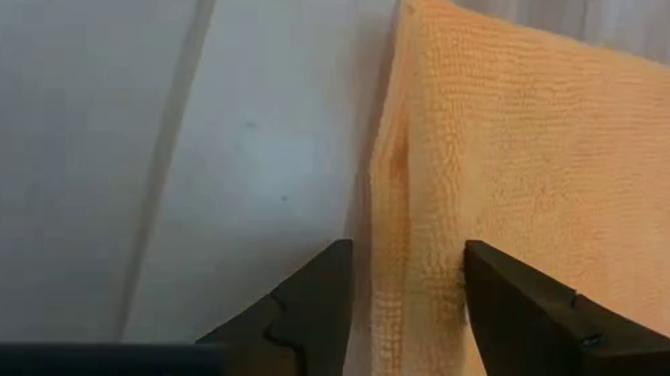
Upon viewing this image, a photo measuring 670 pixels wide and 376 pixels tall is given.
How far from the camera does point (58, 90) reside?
0.266ft

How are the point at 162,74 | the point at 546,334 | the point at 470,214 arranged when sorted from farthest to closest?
the point at 470,214 > the point at 162,74 > the point at 546,334

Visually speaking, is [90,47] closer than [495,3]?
Yes

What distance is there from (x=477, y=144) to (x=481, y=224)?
0.071 ft

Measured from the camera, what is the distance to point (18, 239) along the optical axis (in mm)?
79

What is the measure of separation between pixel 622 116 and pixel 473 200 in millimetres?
68

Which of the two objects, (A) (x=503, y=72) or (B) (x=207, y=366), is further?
(A) (x=503, y=72)

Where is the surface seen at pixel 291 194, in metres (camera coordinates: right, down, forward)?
(-0.010, 0.001, 0.100)

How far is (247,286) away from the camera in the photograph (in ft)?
0.32

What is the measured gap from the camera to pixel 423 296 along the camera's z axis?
101mm

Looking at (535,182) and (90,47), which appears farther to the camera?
(535,182)

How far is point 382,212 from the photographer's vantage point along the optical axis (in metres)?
0.10

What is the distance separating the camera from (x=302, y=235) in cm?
10.1

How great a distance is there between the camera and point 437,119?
102 millimetres

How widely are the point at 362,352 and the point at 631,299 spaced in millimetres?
102

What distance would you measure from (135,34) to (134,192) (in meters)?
0.03

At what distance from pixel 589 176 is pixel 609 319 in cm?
8.3

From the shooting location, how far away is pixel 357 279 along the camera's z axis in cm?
10.5

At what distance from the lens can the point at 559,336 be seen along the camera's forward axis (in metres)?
0.06

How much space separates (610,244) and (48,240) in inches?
6.03

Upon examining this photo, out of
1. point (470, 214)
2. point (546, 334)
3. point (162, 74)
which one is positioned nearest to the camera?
point (546, 334)

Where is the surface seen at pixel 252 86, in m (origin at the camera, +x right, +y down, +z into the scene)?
(-0.018, -0.022, 0.096)

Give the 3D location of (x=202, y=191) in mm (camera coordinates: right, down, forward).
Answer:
(-27, 1, 92)
